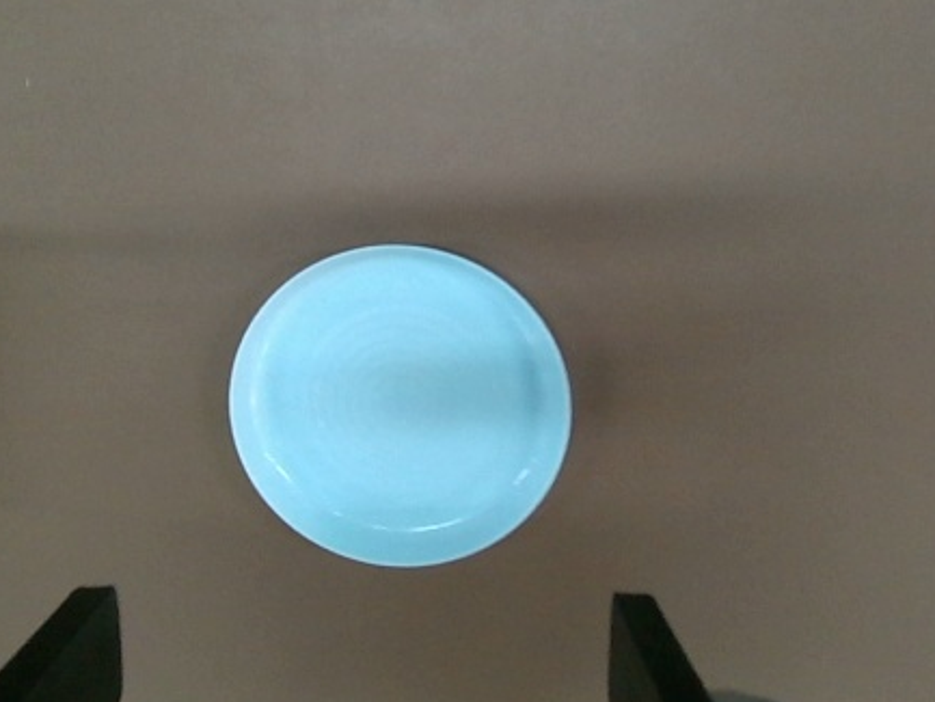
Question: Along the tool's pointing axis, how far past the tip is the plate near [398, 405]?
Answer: 30.2cm

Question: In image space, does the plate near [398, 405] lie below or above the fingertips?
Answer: above

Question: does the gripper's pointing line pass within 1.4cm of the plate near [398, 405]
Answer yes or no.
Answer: no

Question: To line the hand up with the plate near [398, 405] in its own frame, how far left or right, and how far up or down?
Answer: left by 0.3cm / down by 2.8cm

